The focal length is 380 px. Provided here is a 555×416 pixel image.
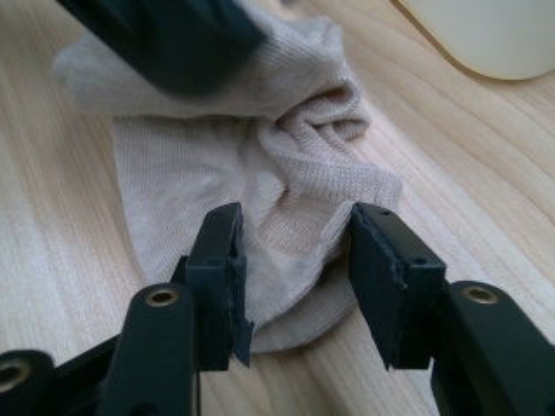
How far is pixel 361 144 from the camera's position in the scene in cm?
13.6

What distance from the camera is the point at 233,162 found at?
11.2 cm

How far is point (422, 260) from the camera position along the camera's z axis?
66 millimetres

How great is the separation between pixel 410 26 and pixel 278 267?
12.9 centimetres

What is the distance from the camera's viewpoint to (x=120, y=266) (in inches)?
4.45

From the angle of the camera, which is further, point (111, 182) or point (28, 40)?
point (28, 40)

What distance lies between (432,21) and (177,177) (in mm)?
121

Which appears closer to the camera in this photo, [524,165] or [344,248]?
[344,248]

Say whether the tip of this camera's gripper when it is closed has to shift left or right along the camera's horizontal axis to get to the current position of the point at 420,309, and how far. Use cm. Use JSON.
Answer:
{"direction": "right", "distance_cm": 2.0}

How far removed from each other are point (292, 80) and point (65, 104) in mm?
96

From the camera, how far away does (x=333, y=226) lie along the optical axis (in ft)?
0.303

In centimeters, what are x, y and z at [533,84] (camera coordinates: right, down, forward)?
(10.1, -4.9, 15.2)

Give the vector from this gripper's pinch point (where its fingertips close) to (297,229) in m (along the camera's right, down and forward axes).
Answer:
(0.000, -0.001, -0.011)

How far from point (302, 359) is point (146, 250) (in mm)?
52

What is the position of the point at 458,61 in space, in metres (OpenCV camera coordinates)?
(0.074, -0.060, 0.156)

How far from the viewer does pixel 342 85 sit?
0.111 m

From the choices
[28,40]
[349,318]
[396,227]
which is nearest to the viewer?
[396,227]

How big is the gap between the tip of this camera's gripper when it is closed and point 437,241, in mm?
47

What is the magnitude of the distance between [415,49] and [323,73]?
0.259 ft

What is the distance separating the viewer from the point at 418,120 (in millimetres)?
142

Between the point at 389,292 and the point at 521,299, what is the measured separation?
7.0 centimetres

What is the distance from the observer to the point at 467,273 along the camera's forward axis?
0.117 meters

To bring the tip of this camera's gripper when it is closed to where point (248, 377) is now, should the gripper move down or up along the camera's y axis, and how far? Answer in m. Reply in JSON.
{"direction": "down", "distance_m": 0.040}

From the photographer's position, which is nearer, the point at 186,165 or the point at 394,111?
the point at 186,165

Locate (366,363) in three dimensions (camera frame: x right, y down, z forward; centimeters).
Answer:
(2.5, 4.3, 10.5)

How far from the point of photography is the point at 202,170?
0.359ft

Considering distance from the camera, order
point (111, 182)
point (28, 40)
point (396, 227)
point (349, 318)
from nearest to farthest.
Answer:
point (396, 227)
point (349, 318)
point (111, 182)
point (28, 40)
